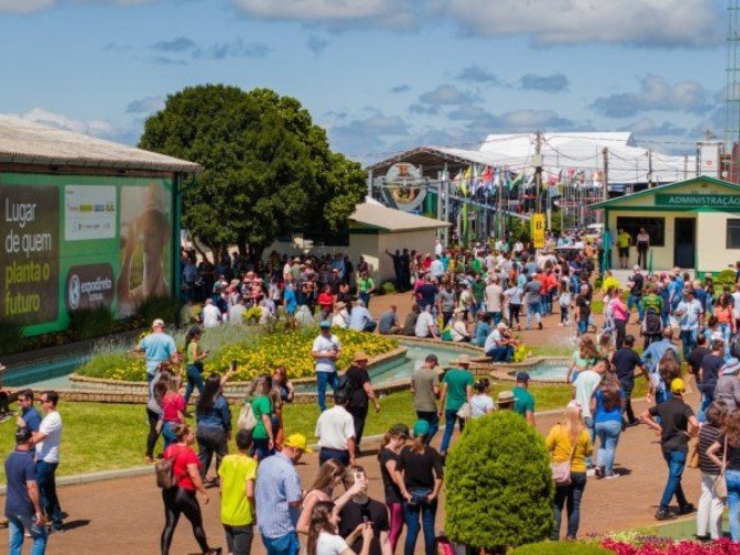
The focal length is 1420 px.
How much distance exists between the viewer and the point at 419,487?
13.3 m

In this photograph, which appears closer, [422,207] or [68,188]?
[68,188]

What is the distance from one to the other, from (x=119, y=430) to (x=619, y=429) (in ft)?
24.6

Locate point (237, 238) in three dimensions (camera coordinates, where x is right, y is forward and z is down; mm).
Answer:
(-4206, 45214, -1255)

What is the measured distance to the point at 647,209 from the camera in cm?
5011

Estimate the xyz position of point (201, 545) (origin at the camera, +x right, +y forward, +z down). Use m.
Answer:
(-1.60, 13.48, 2.55)

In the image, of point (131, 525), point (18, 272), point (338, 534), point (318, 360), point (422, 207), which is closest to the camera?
point (338, 534)

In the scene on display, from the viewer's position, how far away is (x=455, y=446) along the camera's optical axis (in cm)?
1256

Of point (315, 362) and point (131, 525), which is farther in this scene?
point (315, 362)

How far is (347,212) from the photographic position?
159ft

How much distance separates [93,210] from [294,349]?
680cm

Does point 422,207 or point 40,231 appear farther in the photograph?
point 422,207

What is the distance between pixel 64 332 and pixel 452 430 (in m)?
13.2

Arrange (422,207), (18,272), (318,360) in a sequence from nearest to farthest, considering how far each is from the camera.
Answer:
(318,360) → (18,272) → (422,207)

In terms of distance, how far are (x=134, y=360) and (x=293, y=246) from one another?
2569 centimetres

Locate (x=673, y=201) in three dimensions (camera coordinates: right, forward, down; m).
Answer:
(10.68, 49.86, -2.67)

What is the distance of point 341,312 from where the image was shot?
30327mm

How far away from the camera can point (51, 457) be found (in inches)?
572

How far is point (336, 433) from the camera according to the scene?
15.1m

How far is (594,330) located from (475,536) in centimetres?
2139

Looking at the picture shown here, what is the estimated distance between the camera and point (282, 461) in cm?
1177

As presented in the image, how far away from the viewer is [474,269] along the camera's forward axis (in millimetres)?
40629

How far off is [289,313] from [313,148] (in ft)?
66.7
